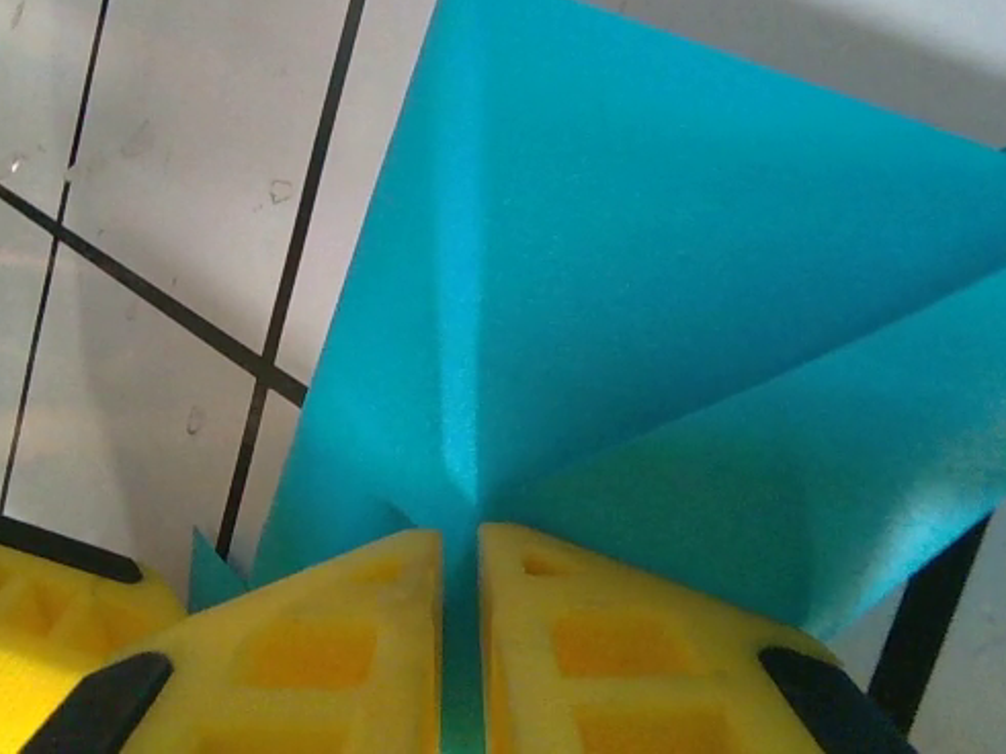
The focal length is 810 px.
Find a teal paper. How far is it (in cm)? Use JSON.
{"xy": [685, 312], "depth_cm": 7.9}
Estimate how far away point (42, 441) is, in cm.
20.3
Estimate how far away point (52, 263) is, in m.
0.207
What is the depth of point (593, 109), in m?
0.087
